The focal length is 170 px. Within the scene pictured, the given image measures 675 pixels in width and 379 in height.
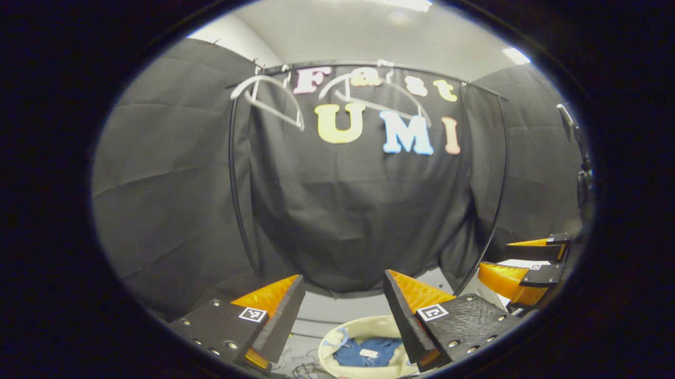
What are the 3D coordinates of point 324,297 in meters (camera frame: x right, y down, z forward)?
(-0.095, 0.878, 1.008)

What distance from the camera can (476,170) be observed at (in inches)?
32.84

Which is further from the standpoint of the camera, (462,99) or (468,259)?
(468,259)

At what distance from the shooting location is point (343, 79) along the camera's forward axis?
3.181 feet

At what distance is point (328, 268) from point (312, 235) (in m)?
0.295

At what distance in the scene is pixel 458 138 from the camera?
0.871 metres

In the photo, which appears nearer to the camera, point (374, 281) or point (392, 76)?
point (392, 76)

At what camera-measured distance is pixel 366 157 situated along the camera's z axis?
0.943m

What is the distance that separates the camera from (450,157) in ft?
2.966

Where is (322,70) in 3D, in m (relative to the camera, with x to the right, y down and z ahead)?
(-0.112, -1.065, 0.975)

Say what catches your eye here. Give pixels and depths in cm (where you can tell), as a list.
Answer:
- blue garment (369, 351)
- curved pole (234, 184): 47.7 cm
- cream round hamper (337, 330)

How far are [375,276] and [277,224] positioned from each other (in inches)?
30.93

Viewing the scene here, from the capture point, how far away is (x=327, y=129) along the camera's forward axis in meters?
0.980

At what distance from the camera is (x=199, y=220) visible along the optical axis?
71.8cm

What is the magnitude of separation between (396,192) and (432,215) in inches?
12.86

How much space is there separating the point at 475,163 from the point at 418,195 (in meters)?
0.496

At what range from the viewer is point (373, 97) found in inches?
37.47
